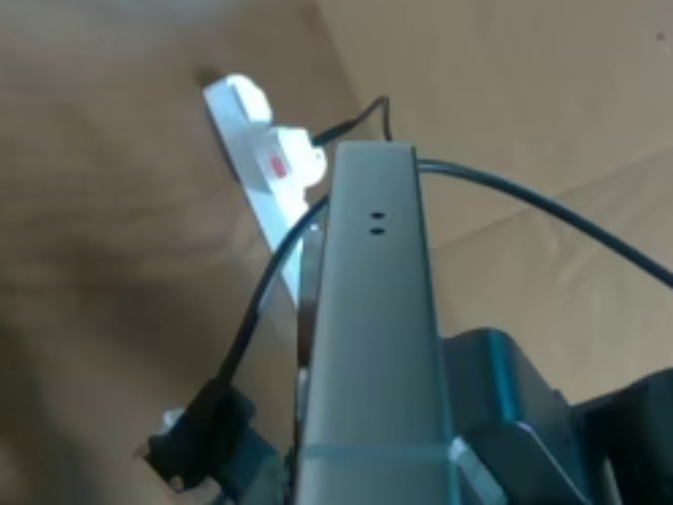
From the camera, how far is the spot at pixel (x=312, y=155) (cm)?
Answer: Approximately 72 centimeters.
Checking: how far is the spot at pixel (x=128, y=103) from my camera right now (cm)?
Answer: I'd estimate 60 centimeters.
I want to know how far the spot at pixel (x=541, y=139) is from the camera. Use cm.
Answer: Close to 104 centimeters.
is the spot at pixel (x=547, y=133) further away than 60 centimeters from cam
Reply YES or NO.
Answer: YES
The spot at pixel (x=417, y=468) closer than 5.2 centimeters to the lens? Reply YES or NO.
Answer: NO
